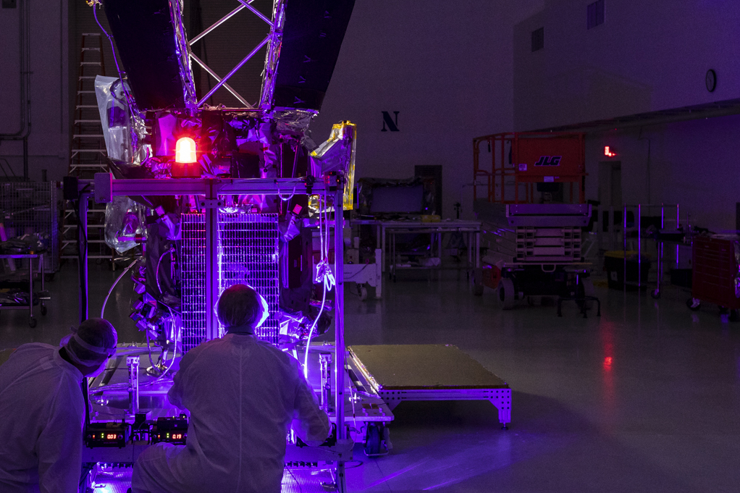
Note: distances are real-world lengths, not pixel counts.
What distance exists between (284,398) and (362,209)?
464 inches

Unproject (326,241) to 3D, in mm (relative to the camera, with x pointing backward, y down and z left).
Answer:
(-5343, -33, 279)

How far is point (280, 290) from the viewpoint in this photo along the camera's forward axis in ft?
17.3

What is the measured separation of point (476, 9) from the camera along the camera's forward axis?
19.3m

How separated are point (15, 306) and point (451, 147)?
38.0ft

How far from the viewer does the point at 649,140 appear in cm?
1604

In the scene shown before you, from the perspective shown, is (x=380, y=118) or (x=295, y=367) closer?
(x=295, y=367)

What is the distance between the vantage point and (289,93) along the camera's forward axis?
5.18 m

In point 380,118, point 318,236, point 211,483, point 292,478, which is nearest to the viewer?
point 211,483

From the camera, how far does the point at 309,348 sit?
19.0ft

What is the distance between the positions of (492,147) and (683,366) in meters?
7.35

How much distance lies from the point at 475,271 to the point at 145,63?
380 inches

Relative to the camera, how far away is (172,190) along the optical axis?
433 centimetres

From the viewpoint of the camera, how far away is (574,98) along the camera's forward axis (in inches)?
646

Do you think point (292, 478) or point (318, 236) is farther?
point (318, 236)

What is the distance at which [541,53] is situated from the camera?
17.9 m

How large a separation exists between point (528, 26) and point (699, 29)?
252 inches

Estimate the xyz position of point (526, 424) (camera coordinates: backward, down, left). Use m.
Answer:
(-6.44, 1.26, -1.09)

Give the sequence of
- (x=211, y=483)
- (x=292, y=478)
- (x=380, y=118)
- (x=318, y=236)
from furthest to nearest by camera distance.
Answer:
(x=380, y=118) → (x=318, y=236) → (x=292, y=478) → (x=211, y=483)

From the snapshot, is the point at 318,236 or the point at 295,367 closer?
the point at 295,367

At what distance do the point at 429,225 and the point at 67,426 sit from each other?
11.0m

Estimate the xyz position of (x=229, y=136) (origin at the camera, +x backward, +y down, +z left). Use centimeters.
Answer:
(-510, -66, 85)

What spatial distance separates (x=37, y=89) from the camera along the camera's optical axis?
1756 cm
